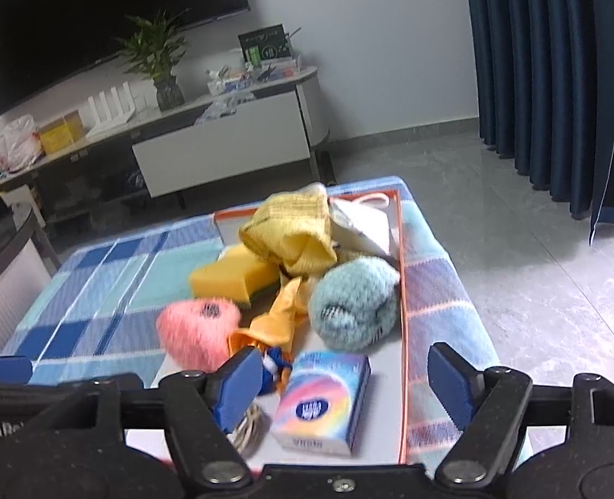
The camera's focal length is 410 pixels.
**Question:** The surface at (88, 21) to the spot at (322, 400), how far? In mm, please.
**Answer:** 1777 millimetres.

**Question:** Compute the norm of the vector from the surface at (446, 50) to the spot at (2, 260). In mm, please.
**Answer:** 1661 millimetres.

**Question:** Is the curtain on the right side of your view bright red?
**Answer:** No, the curtain on the right is dark blue.

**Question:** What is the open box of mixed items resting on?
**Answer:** It is resting on a blue checked cloth.

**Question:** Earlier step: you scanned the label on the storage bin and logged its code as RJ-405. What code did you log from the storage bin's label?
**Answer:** The code I logged from the storage bin's label was RJ-405.

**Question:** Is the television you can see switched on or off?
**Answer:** It looks off, with a dark screen.

